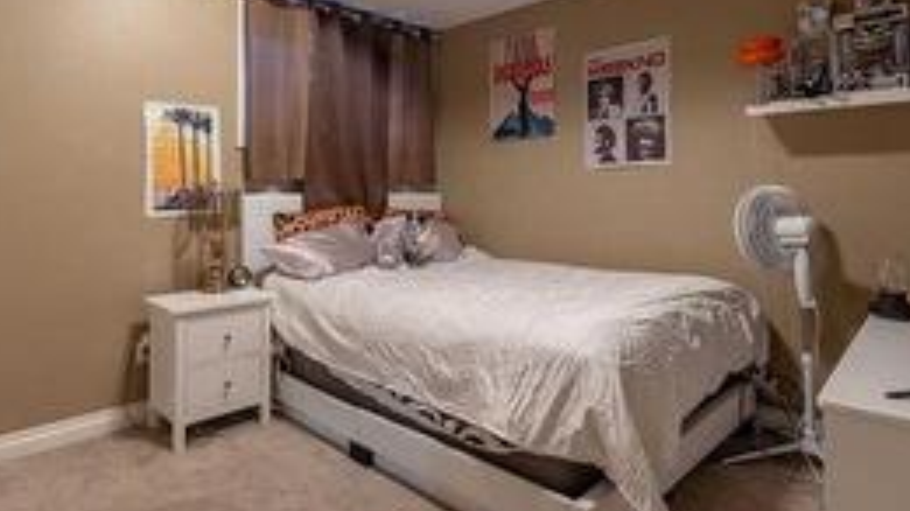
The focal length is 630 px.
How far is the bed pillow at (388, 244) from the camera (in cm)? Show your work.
Edges: (390, 215), (390, 269)
Actual size ≈ 29.7 cm
Size in pixels = 269 - 215 = 54 px
Distance = focal length * actual size / size in pixels = 630 * 29.7 / 54 = 346.5 cm
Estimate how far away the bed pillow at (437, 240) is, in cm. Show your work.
Edges: (403, 243), (463, 243)
Actual size ≈ 33.9 cm
Size in pixels = 463 - 403 = 60 px
Distance = focal length * actual size / size in pixels = 630 * 33.9 / 60 = 355.9 cm
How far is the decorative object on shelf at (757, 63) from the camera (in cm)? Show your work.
Edges: (760, 33), (760, 103)
Actual size ≈ 31.7 cm
Size in pixels = 103 - 33 = 70 px
Distance = focal length * actual size / size in pixels = 630 * 31.7 / 70 = 285.3 cm
